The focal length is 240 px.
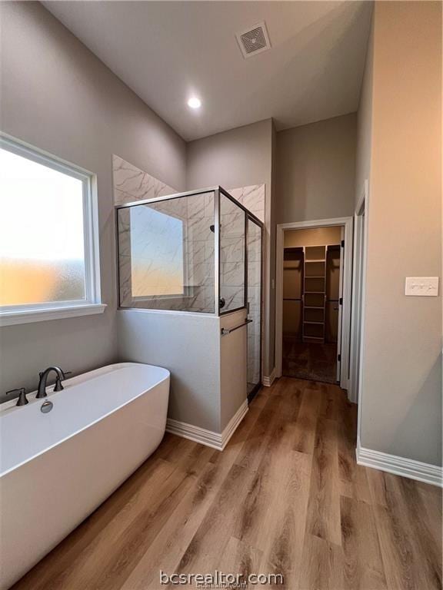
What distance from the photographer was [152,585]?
3.37 ft

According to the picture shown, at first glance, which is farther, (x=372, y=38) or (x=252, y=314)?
(x=252, y=314)

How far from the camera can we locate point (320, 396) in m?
2.72

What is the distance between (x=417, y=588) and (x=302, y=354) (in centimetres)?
322

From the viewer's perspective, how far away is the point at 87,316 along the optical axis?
6.60 feet

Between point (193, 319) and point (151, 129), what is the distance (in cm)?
223

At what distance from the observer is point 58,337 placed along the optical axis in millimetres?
1790

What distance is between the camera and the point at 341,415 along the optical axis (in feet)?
7.66

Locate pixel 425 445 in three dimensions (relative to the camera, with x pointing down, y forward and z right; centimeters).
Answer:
(98, 157, 133)

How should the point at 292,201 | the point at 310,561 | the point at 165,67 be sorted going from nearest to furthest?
the point at 310,561 → the point at 165,67 → the point at 292,201

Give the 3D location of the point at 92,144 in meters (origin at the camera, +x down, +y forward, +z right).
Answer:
(-1.27, 2.01, -1.08)

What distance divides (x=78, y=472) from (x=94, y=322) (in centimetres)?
116

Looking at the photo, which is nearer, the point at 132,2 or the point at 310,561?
the point at 310,561

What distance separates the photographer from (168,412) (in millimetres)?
2117

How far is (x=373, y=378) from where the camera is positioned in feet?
5.50

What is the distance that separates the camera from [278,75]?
222 cm

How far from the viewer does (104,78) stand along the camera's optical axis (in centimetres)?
211

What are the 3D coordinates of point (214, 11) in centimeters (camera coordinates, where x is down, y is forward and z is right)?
(-199, 168, -5)

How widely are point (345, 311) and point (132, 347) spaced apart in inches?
92.9

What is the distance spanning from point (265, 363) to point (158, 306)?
1.51 meters

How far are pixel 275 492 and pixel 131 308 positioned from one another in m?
1.79

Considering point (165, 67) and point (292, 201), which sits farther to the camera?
point (292, 201)

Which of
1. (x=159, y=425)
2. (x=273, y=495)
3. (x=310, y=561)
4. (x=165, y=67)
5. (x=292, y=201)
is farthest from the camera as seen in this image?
(x=292, y=201)
